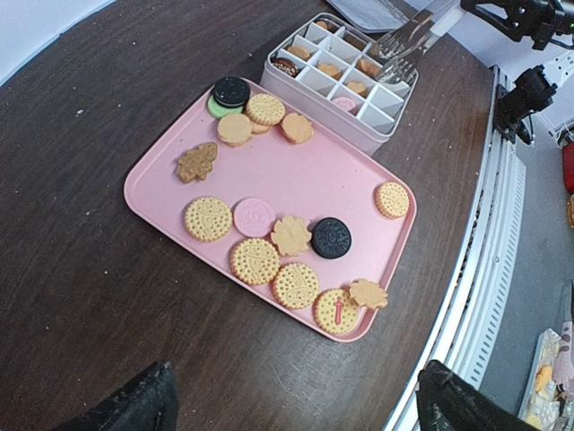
Input: As seen from the wrist camera, should the grey divided box near x=342, y=45 be pushed left or right so that it lines up with the gripper?
Output: Left.
Input: Keeping the pale pink round cookie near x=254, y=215 where it is, which way must the grey divided box near x=342, y=45 be moved to reach it, right or left?
Output: Left.
Input: Would the pink tray near x=319, y=179 need to move right or left in this photo to end up aligned with the gripper?
Output: Left.
